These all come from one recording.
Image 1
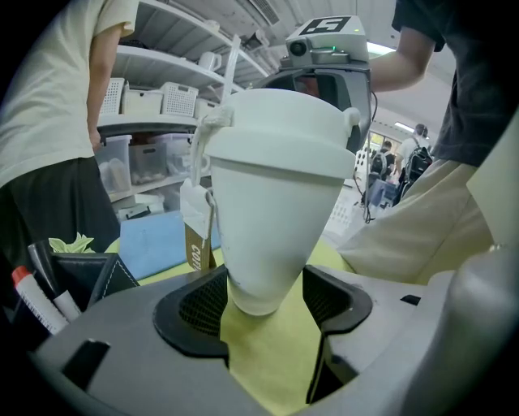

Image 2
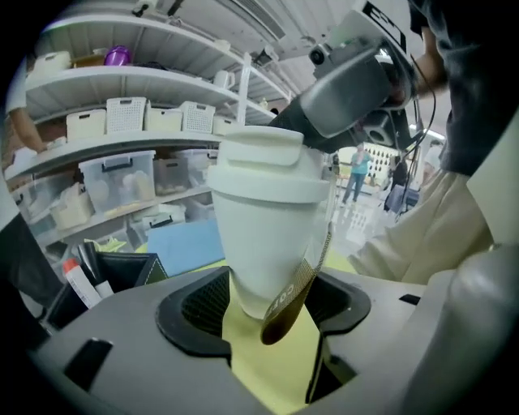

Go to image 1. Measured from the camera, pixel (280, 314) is thirteen centimetres away.
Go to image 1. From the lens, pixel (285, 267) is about nine centimetres away.
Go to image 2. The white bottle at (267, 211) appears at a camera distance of six centimetres.
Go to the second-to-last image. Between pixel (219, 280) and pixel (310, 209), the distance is nine centimetres.
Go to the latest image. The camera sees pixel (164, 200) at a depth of seventy-one centimetres.
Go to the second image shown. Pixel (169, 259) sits twenty centimetres from the camera.
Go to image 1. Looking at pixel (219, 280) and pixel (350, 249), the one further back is pixel (350, 249).
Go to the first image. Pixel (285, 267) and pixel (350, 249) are twenty-four centimetres apart.
